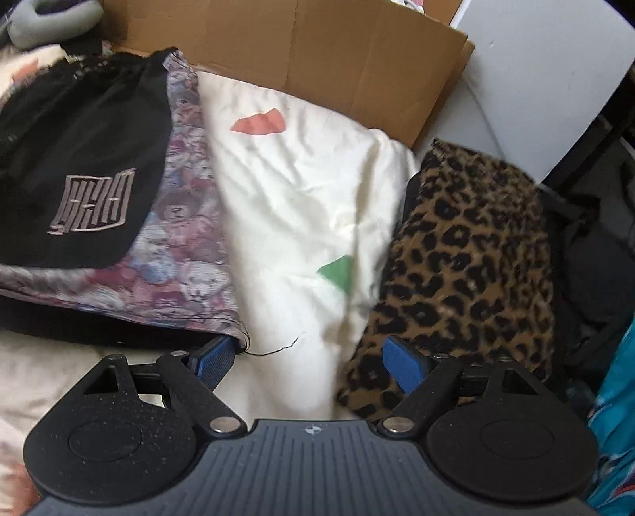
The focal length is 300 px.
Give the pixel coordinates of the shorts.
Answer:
(79, 139)

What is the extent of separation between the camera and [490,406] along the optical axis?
0.05 meters

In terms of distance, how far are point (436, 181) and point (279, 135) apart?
0.654 ft

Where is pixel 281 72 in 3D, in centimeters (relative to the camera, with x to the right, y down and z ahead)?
(-5.4, -31.7, 39.8)

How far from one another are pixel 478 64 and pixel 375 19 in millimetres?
147

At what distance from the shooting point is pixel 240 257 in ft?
0.77

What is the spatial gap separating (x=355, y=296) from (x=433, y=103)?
0.937 ft

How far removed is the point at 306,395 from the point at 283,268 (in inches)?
4.03

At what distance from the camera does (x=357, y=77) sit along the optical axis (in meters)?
0.35

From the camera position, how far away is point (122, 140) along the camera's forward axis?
0.849ft

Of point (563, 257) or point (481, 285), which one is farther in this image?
point (563, 257)

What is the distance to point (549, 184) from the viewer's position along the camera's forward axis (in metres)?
0.35

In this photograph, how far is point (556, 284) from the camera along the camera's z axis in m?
0.26

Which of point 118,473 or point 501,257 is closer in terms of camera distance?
point 118,473

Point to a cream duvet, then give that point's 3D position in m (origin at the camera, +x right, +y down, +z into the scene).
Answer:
(298, 199), at (-0.017, -0.070, 0.286)

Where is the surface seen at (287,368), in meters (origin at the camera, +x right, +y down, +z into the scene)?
(-0.018, 0.062, 0.182)

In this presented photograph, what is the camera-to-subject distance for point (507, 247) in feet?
0.76

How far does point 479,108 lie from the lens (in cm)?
32.1

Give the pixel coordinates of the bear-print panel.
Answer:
(179, 278)

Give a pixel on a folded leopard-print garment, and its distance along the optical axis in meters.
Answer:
(468,258), 0.217 meters

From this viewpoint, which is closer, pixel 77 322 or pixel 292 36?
pixel 77 322
